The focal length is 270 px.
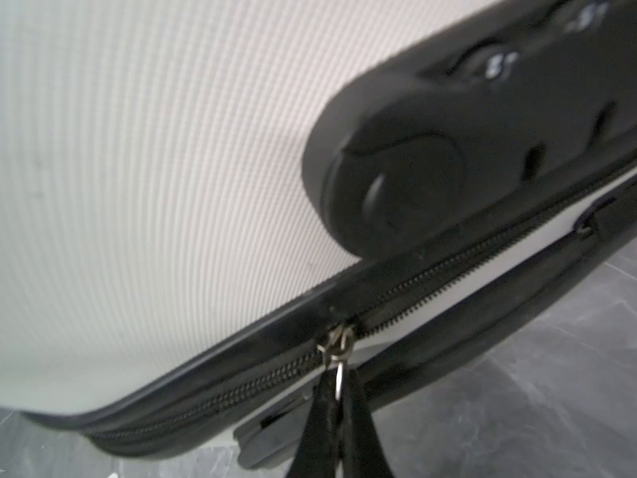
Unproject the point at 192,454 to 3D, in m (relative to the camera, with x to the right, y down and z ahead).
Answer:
(-0.084, 0.135, 0.188)

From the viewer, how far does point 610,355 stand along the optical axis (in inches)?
5.27

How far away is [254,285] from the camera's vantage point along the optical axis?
0.074 metres

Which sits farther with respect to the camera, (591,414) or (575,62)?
(591,414)

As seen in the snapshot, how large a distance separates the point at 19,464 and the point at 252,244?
32.9 centimetres

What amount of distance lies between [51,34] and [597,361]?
0.230 metres

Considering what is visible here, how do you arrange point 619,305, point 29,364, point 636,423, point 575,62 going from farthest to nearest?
1. point 619,305
2. point 636,423
3. point 29,364
4. point 575,62

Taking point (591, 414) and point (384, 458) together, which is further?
point (591, 414)

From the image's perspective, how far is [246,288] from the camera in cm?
7.3

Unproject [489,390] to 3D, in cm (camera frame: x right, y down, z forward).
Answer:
(9.6, 7.9, 14.6)

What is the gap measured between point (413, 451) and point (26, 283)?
17.2 cm

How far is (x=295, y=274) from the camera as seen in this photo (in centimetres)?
7.6

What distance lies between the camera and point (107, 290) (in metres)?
0.065

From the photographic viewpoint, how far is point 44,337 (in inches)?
2.67

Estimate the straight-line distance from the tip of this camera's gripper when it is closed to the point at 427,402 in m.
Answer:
0.092

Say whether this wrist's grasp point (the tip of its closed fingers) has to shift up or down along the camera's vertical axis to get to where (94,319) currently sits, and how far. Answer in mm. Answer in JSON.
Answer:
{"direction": "up", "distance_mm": 30}

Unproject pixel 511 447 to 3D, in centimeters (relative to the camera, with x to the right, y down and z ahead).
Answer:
(9.7, 9.8, 13.1)

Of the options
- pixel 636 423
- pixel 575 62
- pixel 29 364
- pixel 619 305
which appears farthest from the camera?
pixel 619 305

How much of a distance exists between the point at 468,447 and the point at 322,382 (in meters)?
0.105

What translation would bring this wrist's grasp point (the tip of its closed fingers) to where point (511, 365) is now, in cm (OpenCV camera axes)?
(10.5, 2.0, 5.2)

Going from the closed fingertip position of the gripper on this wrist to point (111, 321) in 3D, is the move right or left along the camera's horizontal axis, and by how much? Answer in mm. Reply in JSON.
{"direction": "left", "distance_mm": 56}

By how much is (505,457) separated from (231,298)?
0.156m

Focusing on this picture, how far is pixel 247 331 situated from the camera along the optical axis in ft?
0.274

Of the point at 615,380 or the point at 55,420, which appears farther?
the point at 615,380

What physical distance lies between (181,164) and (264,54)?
0.025 meters

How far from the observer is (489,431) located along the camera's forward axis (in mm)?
137

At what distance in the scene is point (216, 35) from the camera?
0.150ft
